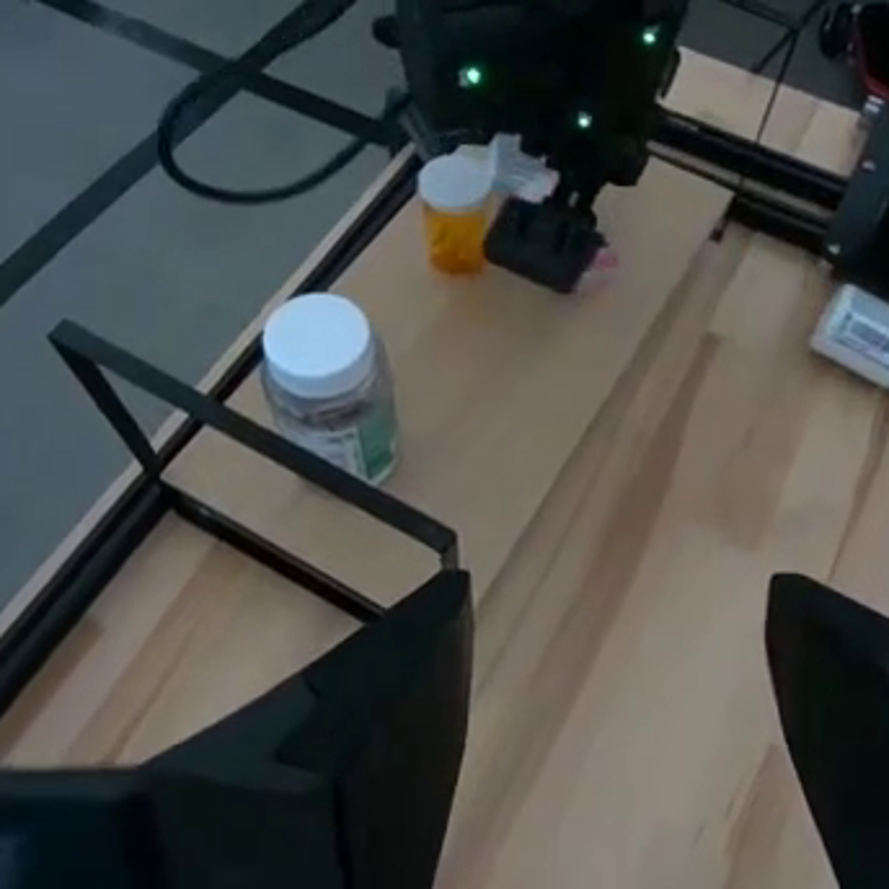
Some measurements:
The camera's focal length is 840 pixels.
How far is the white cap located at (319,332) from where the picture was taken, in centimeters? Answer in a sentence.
In camera coordinates, the white cap located at (319,332) has a depth of 39.3 cm.
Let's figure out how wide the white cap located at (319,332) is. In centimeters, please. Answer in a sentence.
The real-world width of the white cap located at (319,332) is close to 4.9 cm.
